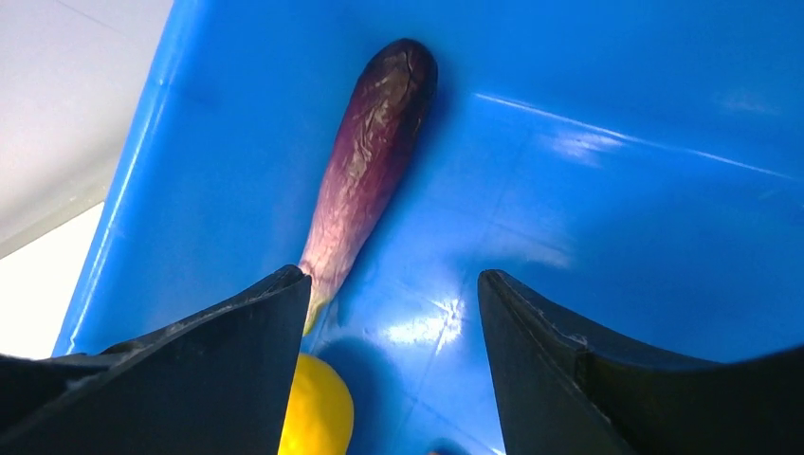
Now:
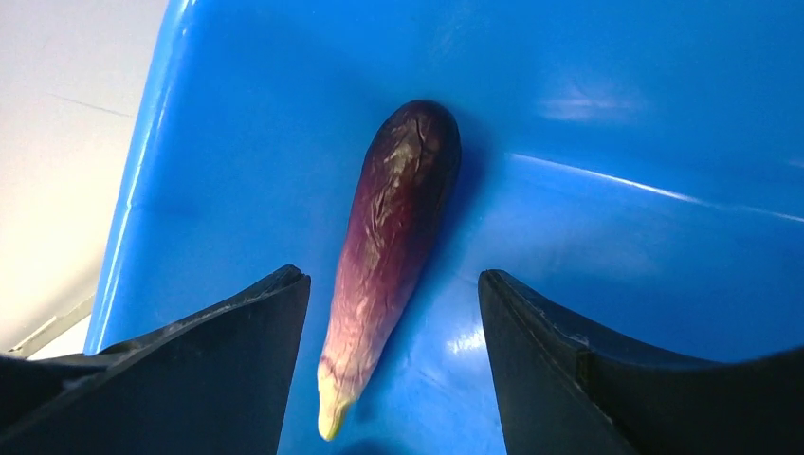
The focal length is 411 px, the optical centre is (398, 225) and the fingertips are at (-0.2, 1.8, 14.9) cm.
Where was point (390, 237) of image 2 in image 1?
[376, 151]
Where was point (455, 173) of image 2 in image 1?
[431, 104]
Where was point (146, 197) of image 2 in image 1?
[175, 78]
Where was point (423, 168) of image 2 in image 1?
[409, 94]
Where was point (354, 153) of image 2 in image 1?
[347, 75]
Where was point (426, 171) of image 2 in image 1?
[411, 97]
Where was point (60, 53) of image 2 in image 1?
out of view
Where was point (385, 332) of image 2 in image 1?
[361, 239]
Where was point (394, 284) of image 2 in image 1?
[374, 195]
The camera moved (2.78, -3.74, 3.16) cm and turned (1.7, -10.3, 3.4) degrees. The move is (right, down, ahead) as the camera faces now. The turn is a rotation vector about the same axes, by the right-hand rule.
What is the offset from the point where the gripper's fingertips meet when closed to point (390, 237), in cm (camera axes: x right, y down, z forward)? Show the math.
In image 1: (376, 151)
Lens distortion: small
Corrected for the turn = (376, 151) rotated by (-1.7, 10.3, -3.4) degrees = (446, 162)
Parallax in y = 162 - 237 = -75 px
Pixels from centre = 162 - 225 = -63 px
Depth = (focal length · move down - pixels from centre · move ahead) / parallax = (411 · (-3.74) - (-63) · 3.16) / (-75) = (-1537.14 - (-199.08)) / (-75) = -1338.06 / (-75) = 17.8 cm
Right of the camera = (x - centre x) · depth / focal length = (390 - 398) · 17.8 / 411 = -0.3 cm
Down from the camera = (y - centre y) · depth / focal length = (237 - 225) · 17.8 / 411 = 0.5 cm
From the fingertips = (right, down, depth) - fingertips = (-0.3, 0.5, 17.8) - (-0.2, 1.8, 14.9) = (-0.1, -1.3, 2.9) cm
Would the fingertips close on that exact spot? no
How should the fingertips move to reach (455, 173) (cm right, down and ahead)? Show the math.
In image 1: (431, 104)
Lens distortion: small
Corrected for the turn = (431, 104) rotated by (-1.7, 10.3, -3.4) degrees = (499, 110)
Parallax in y = 110 - 173 = -63 px
Pixels from centre = 110 - 225 = -115 px
Depth = (focal length · move down - pixels from centre · move ahead) / parallax = (411 · (-3.74) - (-115) · 3.16) / (-63) = (-1537.14 - (-363.4)) / (-63) = -1173.74 / (-63) = 18.6 cm
Right of the camera = (x - centre x) · depth / focal length = (455 - 398) · 18.6 / 411 = 2.6 cm
Down from the camera = (y - centre y) · depth / focal length = (173 - 225) · 18.6 / 411 = -2.4 cm
From the fingertips = (right, down, depth) - fingertips = (2.6, -2.4, 18.6) - (-0.2, 1.8, 14.9) = (2.8, -4.2, 3.7) cm
Would the fingertips close on that exact spot? no
